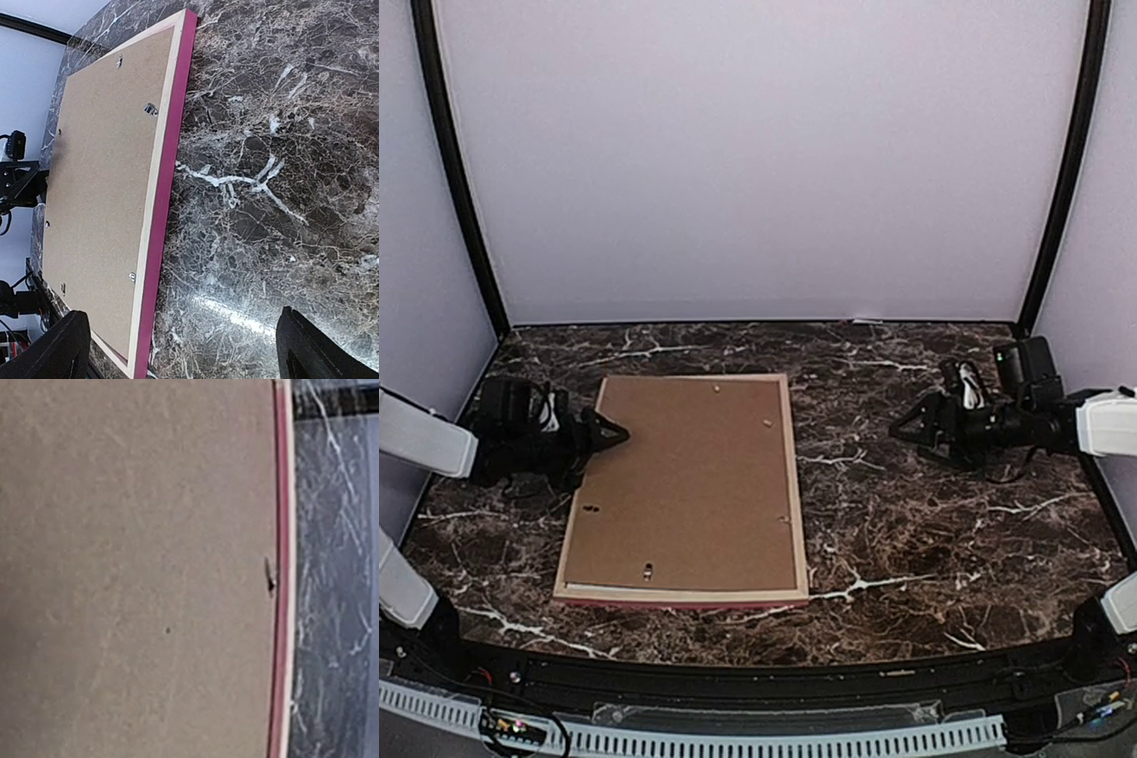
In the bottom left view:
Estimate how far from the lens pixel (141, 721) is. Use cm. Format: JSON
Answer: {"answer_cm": 18.5}
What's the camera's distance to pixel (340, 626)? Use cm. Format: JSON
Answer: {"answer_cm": 61.0}
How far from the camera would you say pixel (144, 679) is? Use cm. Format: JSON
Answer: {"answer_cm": 18.7}
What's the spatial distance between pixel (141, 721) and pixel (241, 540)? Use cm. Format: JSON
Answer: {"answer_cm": 11.6}
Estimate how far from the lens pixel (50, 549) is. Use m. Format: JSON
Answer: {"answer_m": 0.141}
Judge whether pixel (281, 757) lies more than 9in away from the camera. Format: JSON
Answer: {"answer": true}
